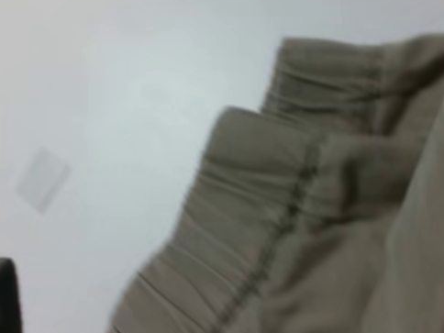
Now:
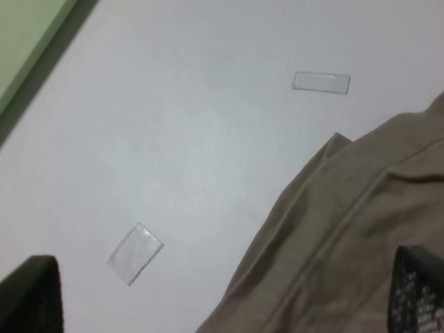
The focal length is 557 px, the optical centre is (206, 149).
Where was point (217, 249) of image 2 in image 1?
[123, 164]
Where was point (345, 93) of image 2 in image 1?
out of view
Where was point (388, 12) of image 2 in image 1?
out of view
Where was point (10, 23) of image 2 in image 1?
out of view
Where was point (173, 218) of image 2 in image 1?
[77, 139]
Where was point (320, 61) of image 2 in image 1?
out of view
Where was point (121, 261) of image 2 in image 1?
[30, 187]
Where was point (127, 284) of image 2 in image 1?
[38, 209]
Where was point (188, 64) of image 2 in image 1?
out of view
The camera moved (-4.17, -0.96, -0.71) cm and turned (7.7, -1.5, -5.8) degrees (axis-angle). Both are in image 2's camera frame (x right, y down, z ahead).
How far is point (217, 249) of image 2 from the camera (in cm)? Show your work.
In image 1: (123, 164)
Lens distortion: small
Without the rotation = (123, 164) rotated by (-7.7, 1.5, 5.8) degrees = (132, 231)
Shift in x = 132 − 217 = -85 px
Pixels from centre = 132 − 206 = -74 px
Depth = (focal length × move right − pixels from centre × move ahead) / shift = (557 × (-4.17) − (-74) × (-0.71)) / (-85) = (-2322.69 − 52.54) / (-85) = -2375.23 / (-85) = 27.9 cm
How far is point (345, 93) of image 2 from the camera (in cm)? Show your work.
In image 1: out of view, so can't triangulate
Estimated depth ≈ 28.8 cm
